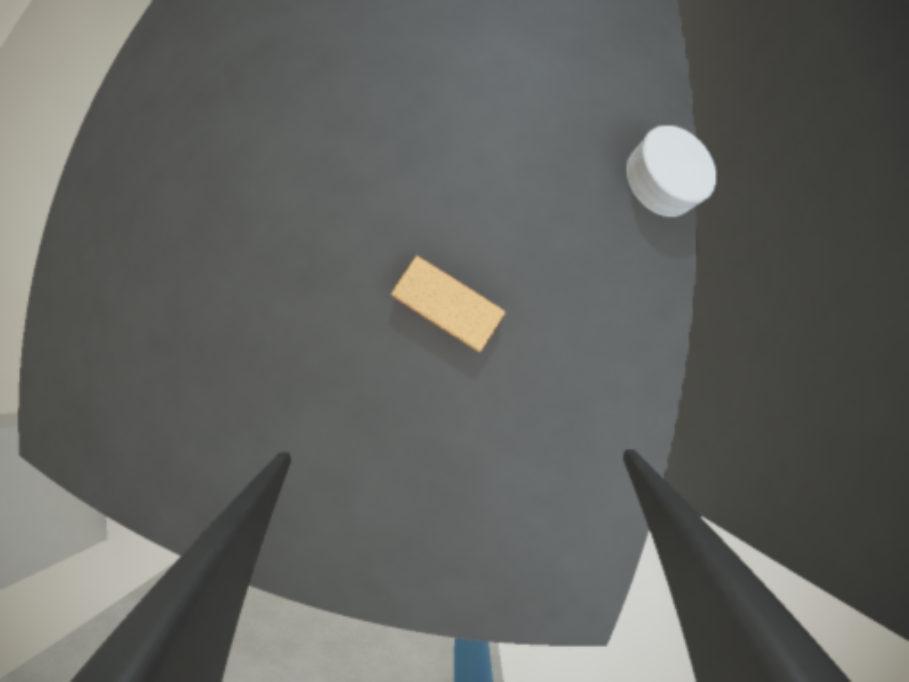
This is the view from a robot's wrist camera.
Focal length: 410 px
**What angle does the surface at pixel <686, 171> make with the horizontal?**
about 0 degrees

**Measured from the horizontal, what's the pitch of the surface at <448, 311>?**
about 0 degrees

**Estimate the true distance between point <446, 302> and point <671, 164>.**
about 17.1 centimetres

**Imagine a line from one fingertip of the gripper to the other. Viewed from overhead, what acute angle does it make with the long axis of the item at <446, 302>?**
about 33 degrees

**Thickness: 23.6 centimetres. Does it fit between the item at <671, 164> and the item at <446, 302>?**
no

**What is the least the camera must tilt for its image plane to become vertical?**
about 87 degrees

